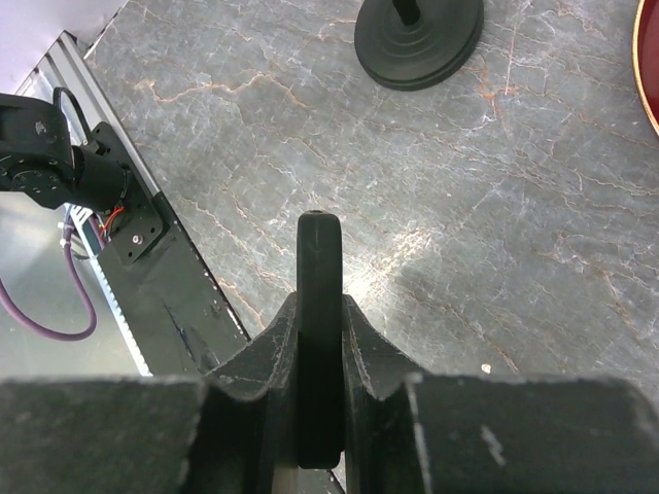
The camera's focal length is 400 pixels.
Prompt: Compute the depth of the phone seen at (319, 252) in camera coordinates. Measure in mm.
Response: About 107 millimetres.

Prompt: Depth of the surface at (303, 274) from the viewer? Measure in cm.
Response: Approximately 10.6 centimetres.

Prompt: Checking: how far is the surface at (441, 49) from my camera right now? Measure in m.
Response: I'd estimate 0.334 metres.

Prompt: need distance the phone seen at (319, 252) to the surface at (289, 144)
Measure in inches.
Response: That's roughly 12.2 inches.

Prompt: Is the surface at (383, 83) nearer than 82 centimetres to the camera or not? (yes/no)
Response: Yes

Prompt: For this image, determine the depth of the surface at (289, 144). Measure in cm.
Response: Its depth is about 39.7 centimetres.

